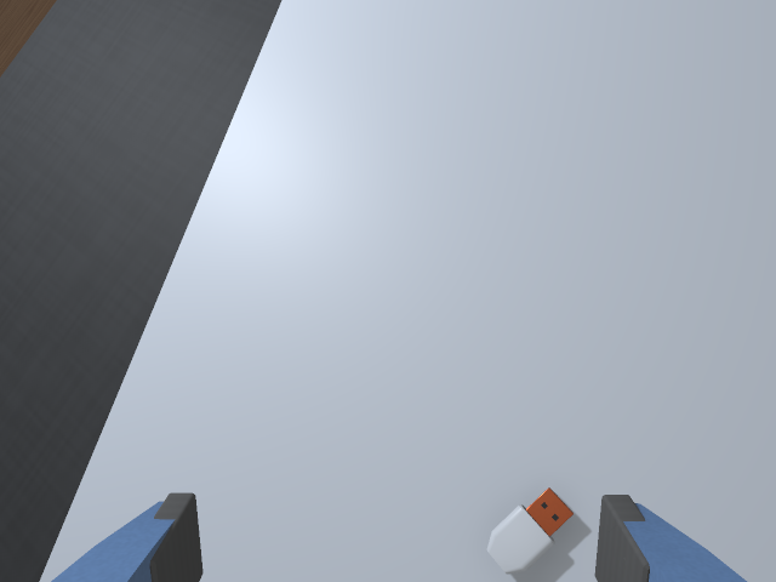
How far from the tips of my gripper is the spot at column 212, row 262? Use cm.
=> Roughly 21.8 centimeters.
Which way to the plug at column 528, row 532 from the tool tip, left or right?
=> Right.
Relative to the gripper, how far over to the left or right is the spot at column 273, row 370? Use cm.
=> Left by 5.7 centimeters.
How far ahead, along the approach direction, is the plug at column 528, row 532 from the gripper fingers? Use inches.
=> Roughly 3.5 inches.
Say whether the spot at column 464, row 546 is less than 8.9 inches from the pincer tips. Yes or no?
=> Yes.
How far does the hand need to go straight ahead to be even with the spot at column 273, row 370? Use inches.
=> Roughly 6.2 inches.
